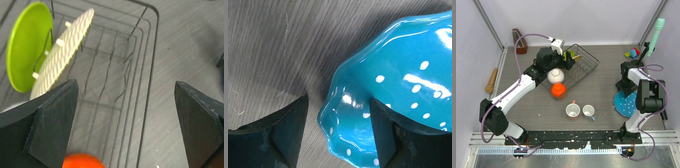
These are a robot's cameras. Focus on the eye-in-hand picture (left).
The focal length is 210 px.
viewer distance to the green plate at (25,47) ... 31.8 cm
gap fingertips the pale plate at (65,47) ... 15.7 cm
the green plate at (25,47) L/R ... Left
